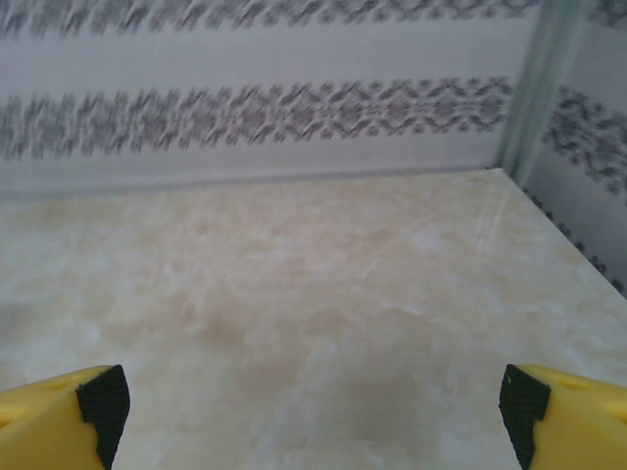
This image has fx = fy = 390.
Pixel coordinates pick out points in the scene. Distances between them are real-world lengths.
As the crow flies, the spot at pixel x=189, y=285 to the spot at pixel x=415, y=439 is 221 millimeters.
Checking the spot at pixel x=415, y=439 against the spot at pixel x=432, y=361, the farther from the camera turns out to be the spot at pixel x=432, y=361.
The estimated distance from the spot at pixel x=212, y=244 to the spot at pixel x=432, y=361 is 233 millimeters.
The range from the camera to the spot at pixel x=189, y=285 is 344 millimeters.
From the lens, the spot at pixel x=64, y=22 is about 389 millimeters away.
